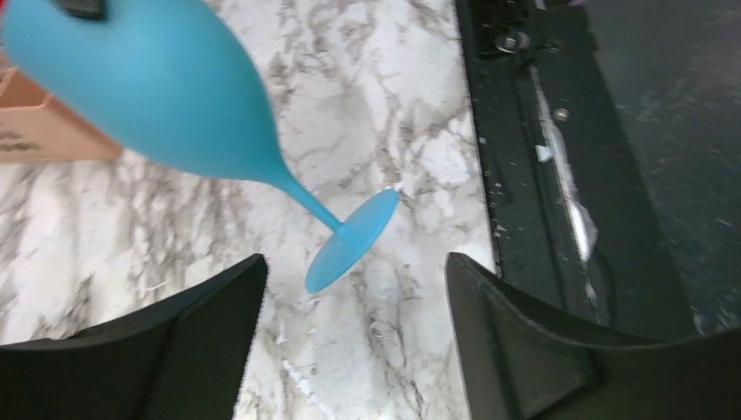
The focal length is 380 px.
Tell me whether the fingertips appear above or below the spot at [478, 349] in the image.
Above

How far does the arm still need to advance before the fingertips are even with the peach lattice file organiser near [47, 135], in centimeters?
23.0 centimeters

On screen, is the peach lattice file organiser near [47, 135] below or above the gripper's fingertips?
Above

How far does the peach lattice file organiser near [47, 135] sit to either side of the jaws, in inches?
Left by 12.8 inches

